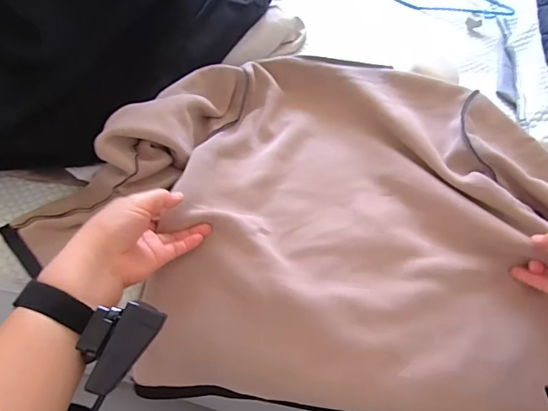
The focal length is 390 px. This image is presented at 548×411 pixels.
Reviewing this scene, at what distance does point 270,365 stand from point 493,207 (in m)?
0.31

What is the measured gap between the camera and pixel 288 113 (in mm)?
599

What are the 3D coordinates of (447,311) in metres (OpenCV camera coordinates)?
(0.185, 0.114, 0.401)

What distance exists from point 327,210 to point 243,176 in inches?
4.55

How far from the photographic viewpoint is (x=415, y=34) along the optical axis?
0.79 meters

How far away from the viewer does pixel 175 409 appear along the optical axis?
897 mm

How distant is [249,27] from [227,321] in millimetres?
485

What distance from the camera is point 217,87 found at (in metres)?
0.59

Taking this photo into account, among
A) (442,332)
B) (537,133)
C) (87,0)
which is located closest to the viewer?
(442,332)

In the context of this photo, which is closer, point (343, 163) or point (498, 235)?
point (498, 235)

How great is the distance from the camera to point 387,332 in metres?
0.40

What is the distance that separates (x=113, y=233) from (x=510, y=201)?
0.42m

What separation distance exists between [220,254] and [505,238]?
0.32 meters

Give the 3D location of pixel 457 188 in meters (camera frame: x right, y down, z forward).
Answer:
(0.227, -0.020, 0.479)

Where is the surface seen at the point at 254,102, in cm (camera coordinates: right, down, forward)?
(-2.9, -15.4, 61.4)

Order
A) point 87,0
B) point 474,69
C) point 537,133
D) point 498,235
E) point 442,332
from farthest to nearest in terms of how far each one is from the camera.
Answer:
point 474,69 → point 537,133 → point 87,0 → point 498,235 → point 442,332

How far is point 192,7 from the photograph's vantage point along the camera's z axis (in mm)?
617

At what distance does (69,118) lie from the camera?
1.609 feet

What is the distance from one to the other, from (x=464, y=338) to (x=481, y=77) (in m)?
0.50

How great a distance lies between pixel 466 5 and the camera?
81.1 centimetres

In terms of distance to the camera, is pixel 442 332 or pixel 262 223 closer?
pixel 442 332

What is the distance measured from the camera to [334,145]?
557 millimetres
